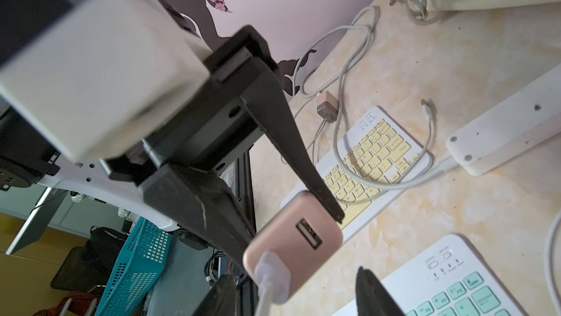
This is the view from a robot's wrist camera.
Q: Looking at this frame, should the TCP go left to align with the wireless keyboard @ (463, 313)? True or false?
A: false
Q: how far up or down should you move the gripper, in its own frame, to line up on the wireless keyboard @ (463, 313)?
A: down 13.2 cm
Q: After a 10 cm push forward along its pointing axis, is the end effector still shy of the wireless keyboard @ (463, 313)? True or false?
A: false
